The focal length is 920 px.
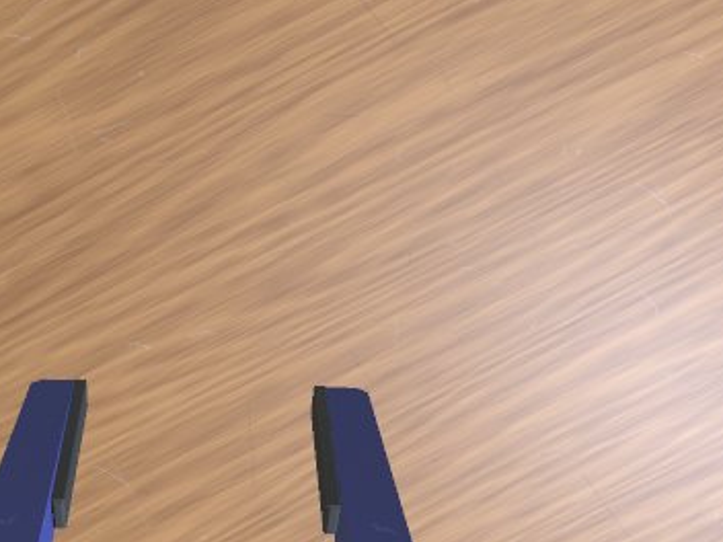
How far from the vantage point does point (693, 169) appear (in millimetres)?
298

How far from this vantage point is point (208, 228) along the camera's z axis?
0.275 m

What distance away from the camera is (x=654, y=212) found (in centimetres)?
30.0

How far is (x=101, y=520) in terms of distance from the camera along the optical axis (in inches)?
11.59

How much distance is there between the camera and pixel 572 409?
0.313 m

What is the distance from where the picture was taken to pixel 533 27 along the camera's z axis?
0.909 ft

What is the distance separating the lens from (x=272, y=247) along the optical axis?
0.281 meters

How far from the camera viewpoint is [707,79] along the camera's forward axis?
29.1 cm
